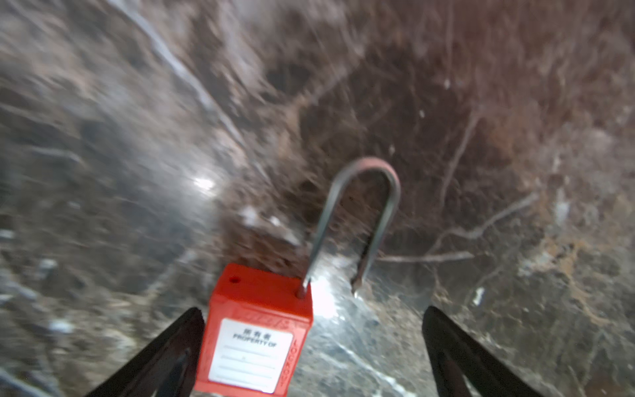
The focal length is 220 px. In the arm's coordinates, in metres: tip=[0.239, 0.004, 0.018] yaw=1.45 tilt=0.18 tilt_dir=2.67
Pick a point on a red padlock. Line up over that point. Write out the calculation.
Red padlock: pixel (254, 340)
Going straight down, the gripper lands at: (308, 320)
Error right in the picture ~ -0.021 m
Error up in the picture ~ 0.002 m
Picture right, in the arm's axes = (cos(yaw), sin(yaw)) = (cos(1.45), sin(1.45)) = (0.121, 0.993)
Picture up, in the arm's axes = (-sin(yaw), cos(yaw)) = (-0.993, 0.121)
Move = error right * picture right + error up * picture up = -0.021 * (0.121, 0.993) + 0.002 * (-0.993, 0.121) = (-0.005, -0.021) m
Goal = tip + move = (0.239, 0.004) + (-0.005, -0.021) = (0.234, -0.017) m
Length of the move = sqrt((-0.005)**2 + (-0.021)**2) = 0.022 m
Lined up already (within 0.02 m)? 0.022 >= 0.02, so no
